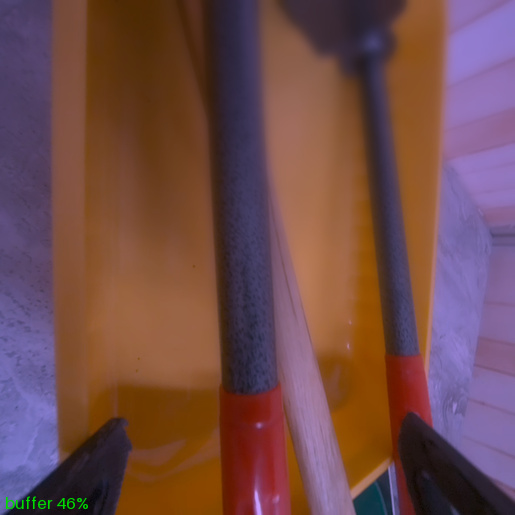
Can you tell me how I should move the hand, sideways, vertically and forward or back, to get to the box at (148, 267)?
left: 0.063 m / up: 0.014 m / forward: 0.079 m
